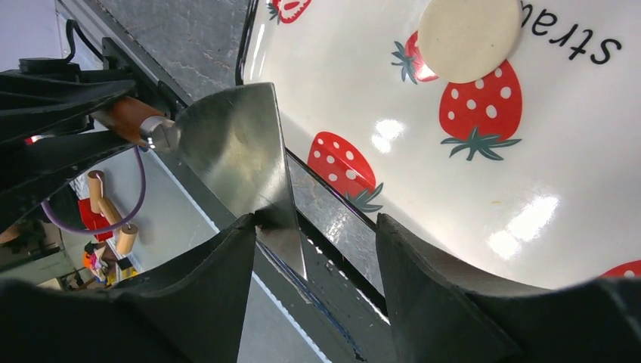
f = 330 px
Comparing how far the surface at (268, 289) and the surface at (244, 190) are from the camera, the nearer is the surface at (244, 190).
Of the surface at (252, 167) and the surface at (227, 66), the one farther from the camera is the surface at (227, 66).
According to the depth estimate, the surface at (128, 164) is 582 millimeters from the camera.
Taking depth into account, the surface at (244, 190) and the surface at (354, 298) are 207 millimeters apart.
